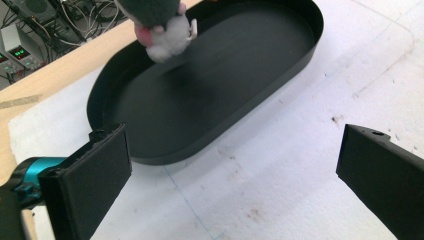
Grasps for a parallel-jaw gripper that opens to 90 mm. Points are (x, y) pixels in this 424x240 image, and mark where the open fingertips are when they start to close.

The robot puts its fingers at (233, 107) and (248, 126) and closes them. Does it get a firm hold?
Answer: Yes

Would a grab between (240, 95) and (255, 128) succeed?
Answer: Yes

